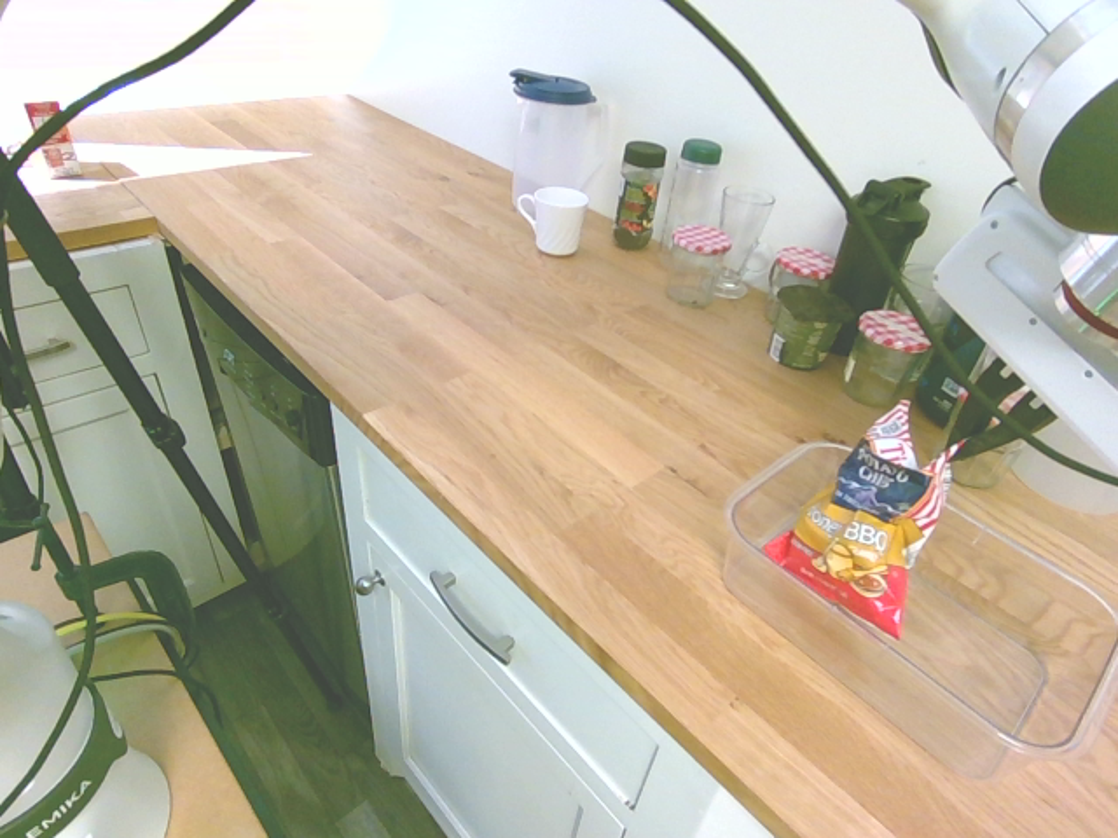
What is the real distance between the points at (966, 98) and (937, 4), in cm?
4.9
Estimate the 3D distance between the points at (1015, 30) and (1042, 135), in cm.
6.0
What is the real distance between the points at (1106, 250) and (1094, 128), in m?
0.119
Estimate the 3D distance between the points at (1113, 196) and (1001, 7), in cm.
11.1
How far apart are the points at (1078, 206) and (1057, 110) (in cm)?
4.1
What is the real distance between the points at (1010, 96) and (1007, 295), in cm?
16.8
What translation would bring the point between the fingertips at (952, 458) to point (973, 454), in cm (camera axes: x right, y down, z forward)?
-0.2, -0.4, -3.0
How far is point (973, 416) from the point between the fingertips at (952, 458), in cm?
4.9
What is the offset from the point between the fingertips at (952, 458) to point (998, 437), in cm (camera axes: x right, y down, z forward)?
0.2, -1.8, -5.1
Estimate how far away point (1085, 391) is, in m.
0.401
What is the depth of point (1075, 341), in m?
0.403
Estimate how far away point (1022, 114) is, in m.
0.296
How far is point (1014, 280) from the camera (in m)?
0.430
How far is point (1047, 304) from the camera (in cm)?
41.4
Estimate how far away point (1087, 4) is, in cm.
27.9
